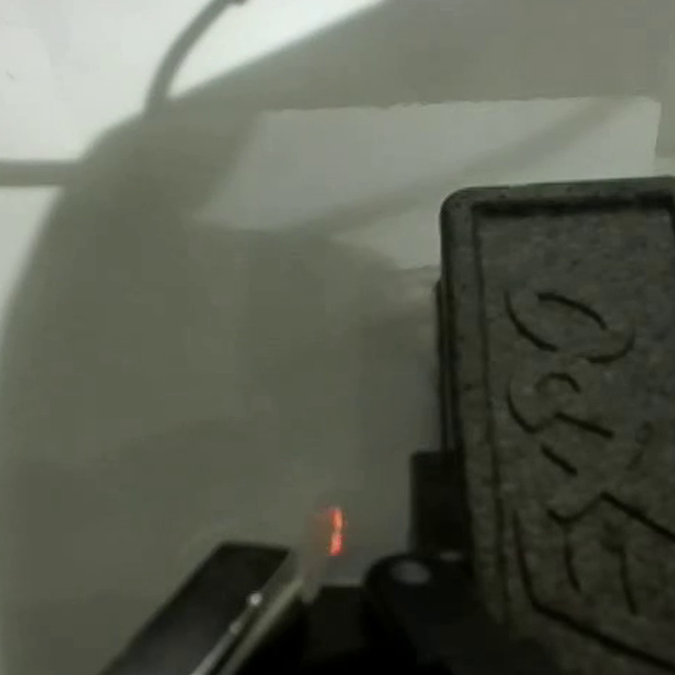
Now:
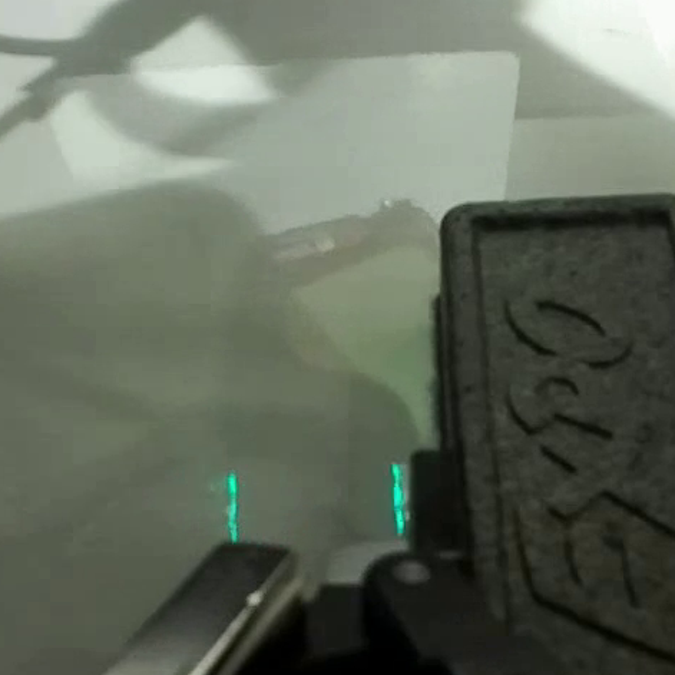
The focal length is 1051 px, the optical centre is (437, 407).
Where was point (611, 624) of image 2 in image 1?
moved
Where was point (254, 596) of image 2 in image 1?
on the gripper
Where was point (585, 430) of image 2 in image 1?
moved
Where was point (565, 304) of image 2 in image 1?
moved
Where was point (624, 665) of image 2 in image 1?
moved
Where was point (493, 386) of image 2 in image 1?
moved
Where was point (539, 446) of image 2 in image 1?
moved
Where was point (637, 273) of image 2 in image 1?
moved
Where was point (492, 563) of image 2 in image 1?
moved
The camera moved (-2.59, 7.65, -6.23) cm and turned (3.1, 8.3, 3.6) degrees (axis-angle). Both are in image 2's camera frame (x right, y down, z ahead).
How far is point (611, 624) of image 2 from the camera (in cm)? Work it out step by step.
Same point in image 1: it moved, so can't triangulate
Estimated depth ≈ 14.0 cm
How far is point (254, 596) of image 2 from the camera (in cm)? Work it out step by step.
Same point in image 1: it moves with the camera, so can't triangulate
Estimated depth ≈ 11.4 cm
